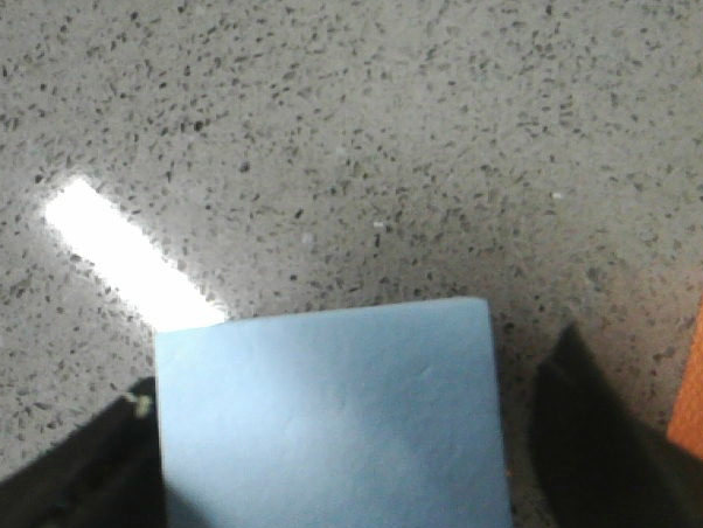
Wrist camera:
- Give the depth of pixel (151,310) relative to the camera.
Options: 4 cm | 16 cm | 8 cm
- 16 cm
- At what distance from the camera does pixel (545,183) appear?
Options: 32 cm | 9 cm | 5 cm | 17 cm
- 17 cm
- camera to pixel (445,42) distance pls
Options: 17 cm | 2 cm | 4 cm | 8 cm
- 17 cm
- At what distance from the camera does pixel (283,321) appear?
Options: 5 cm | 10 cm
- 10 cm
- How far is pixel (445,42) from pixel (151,310)?
Options: 11 cm | 22 cm
- 11 cm
- Which is closest to the camera between pixel (389,452) and pixel (341,12)?
Options: pixel (389,452) | pixel (341,12)
- pixel (389,452)
- Depth reading at pixel (617,87)?
Options: 17 cm | 44 cm | 27 cm
- 17 cm
